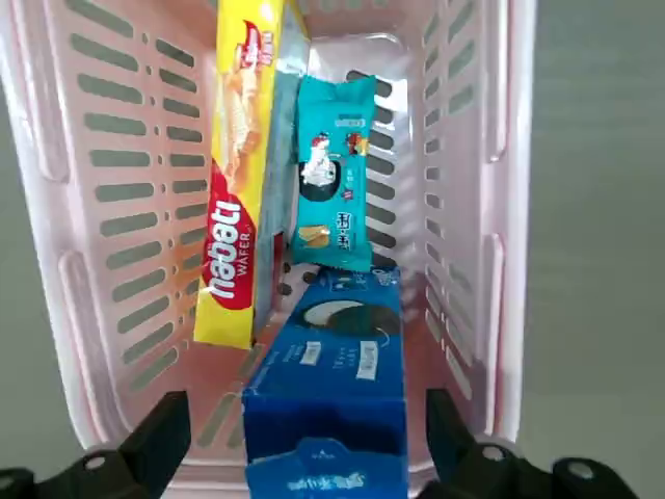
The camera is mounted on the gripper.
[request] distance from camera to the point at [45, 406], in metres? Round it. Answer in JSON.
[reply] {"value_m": 0.37}
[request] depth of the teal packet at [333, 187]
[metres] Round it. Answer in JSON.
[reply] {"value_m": 0.26}
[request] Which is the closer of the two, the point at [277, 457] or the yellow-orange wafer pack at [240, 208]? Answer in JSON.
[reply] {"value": "point at [277, 457]"}
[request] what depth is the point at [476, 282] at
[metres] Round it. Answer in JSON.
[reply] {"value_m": 0.17}
